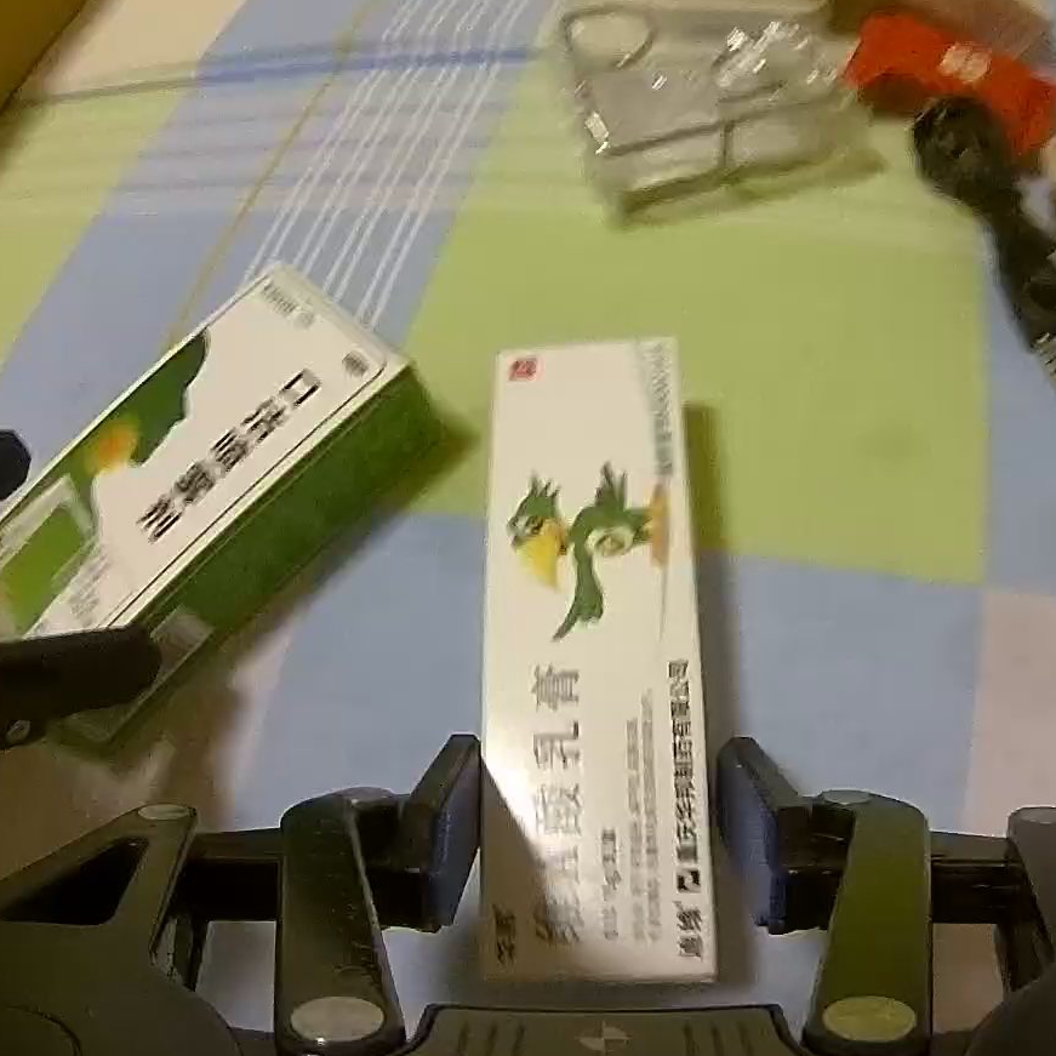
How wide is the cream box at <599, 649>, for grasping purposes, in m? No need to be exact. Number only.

0.03

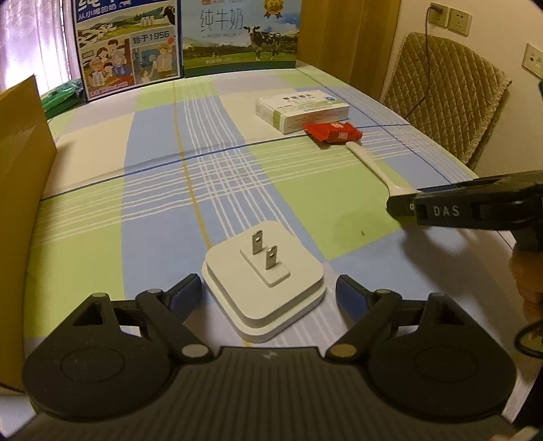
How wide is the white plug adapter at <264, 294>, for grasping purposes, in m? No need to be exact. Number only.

0.06

